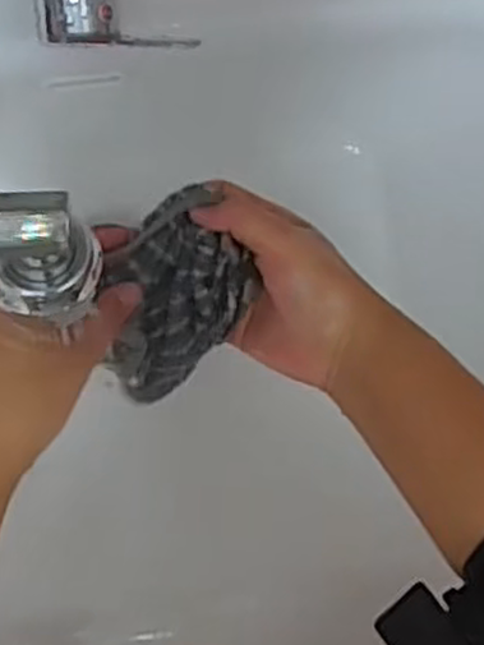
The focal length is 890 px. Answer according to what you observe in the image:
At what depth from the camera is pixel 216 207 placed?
0.44m

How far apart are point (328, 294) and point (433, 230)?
7.63 inches

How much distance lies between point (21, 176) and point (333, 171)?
0.714 feet

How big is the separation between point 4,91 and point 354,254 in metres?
0.26

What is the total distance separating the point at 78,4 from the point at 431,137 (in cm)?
25.6

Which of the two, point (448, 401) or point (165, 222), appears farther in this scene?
point (165, 222)

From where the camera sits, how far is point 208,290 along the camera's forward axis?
0.45 meters

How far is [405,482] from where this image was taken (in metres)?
0.42

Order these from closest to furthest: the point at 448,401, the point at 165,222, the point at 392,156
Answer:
the point at 448,401 < the point at 165,222 < the point at 392,156

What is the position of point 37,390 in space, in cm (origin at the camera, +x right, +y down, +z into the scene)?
(-9.4, 3.1, 40.9)

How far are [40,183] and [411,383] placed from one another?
0.29 metres

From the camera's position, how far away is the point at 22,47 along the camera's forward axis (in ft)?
1.64

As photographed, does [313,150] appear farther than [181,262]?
Yes

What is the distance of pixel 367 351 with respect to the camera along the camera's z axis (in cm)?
42.2

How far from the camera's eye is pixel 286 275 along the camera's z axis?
429 mm

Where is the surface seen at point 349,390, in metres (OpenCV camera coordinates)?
(0.051, 0.031, 0.430)

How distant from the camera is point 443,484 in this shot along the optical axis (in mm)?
401

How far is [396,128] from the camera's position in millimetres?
597

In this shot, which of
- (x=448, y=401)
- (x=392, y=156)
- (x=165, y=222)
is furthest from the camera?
(x=392, y=156)

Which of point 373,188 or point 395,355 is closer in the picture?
point 395,355

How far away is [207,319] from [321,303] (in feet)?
0.21

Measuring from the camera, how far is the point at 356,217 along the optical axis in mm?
623

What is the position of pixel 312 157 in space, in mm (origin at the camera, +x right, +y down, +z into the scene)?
(50, -118, 626)
